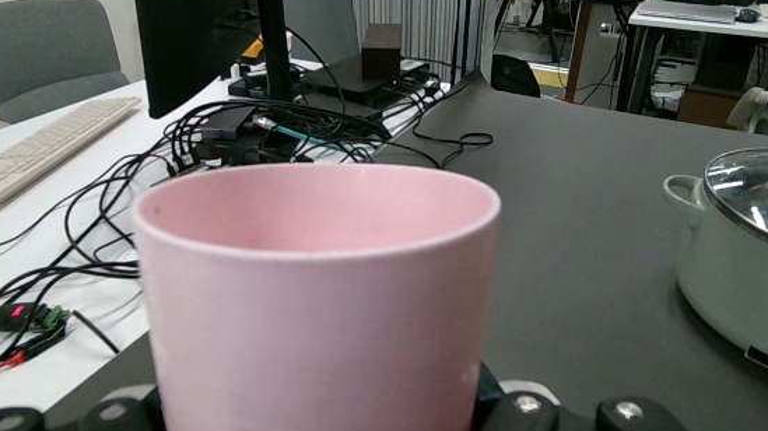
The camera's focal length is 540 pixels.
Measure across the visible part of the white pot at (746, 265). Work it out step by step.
Physical size ≈ 20.6 cm
Opposite edges: (739, 151), (739, 346)
Size in the image = 346 − 151 = 195 px
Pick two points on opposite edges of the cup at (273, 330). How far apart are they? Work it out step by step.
Physical size ≈ 5.9 cm
Opposite edges: (151, 330), (484, 330)
Size in the image = 484 − 151 = 333 px
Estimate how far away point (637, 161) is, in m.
0.905
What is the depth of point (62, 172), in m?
0.895
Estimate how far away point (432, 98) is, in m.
1.163
